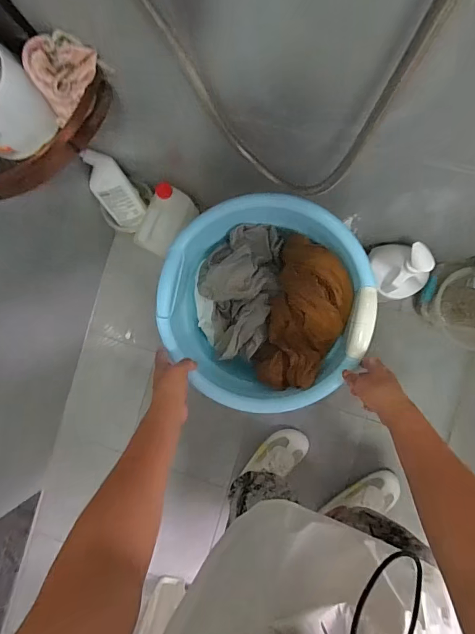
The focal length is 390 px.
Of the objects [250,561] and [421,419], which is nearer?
[421,419]

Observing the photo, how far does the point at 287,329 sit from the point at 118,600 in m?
0.44

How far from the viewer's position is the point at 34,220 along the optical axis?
2.598 feet

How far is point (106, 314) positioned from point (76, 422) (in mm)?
333

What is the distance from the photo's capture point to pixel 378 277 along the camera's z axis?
3.017 ft

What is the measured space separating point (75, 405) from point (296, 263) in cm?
82.8

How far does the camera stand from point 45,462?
1.10 m

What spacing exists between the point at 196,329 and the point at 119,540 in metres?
0.41

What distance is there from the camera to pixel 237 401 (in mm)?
625

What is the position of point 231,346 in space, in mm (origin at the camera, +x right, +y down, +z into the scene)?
(-11, 51, 677)

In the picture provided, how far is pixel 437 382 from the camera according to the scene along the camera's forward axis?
1078mm

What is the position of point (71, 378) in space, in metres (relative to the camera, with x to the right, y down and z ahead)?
(-0.463, 0.172, 1.095)

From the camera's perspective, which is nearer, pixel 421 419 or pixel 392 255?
pixel 421 419

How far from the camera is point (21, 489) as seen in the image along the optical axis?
1043 millimetres

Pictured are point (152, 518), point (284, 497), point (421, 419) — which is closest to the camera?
point (152, 518)

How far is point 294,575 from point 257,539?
8.0cm

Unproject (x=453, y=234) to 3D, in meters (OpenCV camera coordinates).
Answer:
(0.484, -0.184, 0.881)

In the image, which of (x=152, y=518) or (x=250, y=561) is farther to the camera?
(x=250, y=561)

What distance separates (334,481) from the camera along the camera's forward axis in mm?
1056

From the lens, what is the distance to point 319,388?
0.64 metres

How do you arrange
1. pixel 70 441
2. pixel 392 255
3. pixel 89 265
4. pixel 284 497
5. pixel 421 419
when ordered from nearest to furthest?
1. pixel 421 419
2. pixel 284 497
3. pixel 392 255
4. pixel 89 265
5. pixel 70 441

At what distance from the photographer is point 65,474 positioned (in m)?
1.21

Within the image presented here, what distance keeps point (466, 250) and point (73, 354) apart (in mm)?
1007
